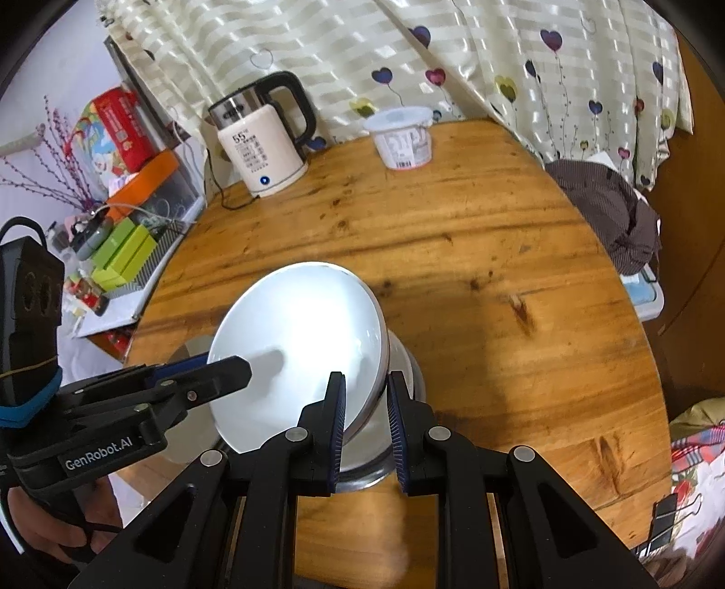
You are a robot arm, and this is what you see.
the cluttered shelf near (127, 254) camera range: 50.8 centimeters
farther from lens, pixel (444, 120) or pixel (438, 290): Pixel (444, 120)
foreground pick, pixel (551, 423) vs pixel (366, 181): Pixel (551, 423)
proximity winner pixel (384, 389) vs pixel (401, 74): Pixel (384, 389)
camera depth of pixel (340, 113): 53.3 centimeters
